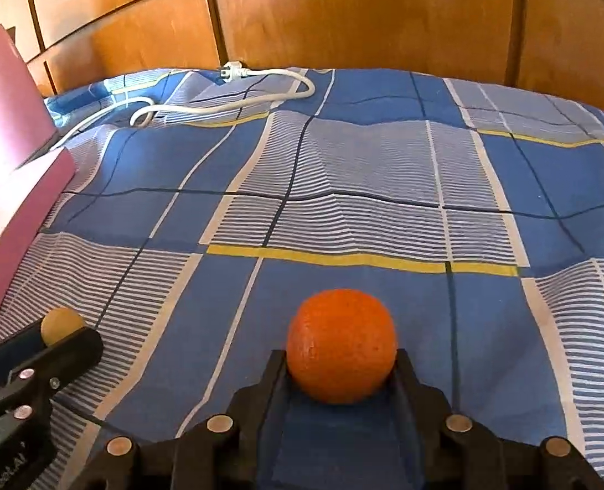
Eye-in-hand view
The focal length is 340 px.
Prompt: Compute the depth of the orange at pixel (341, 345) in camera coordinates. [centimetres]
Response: Maybe 10 centimetres.

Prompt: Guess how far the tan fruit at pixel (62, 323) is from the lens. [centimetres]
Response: The tan fruit at pixel (62, 323) sits about 13 centimetres away.

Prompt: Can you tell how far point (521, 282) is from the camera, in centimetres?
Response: Its depth is about 13 centimetres.

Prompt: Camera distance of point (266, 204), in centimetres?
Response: 20 centimetres.

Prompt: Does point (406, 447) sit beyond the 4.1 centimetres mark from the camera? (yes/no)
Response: Yes

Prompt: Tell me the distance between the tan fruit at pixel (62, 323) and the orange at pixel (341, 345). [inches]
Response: It's about 5 inches.

